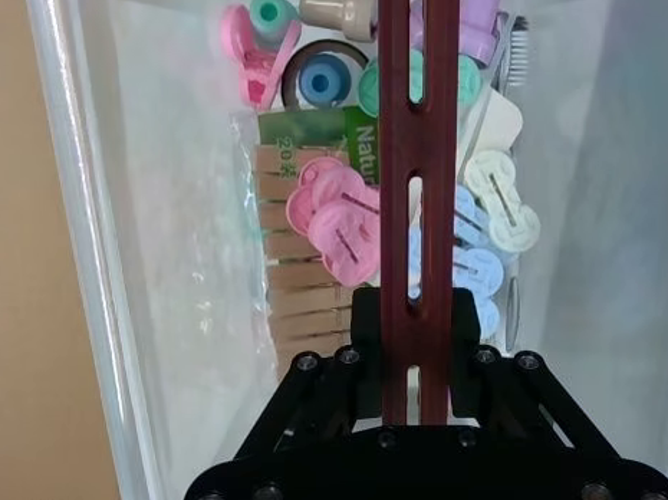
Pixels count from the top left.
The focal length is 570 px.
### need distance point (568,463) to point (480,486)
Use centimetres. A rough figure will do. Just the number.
2

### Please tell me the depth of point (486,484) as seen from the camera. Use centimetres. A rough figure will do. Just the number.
11

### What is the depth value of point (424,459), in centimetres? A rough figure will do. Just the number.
12

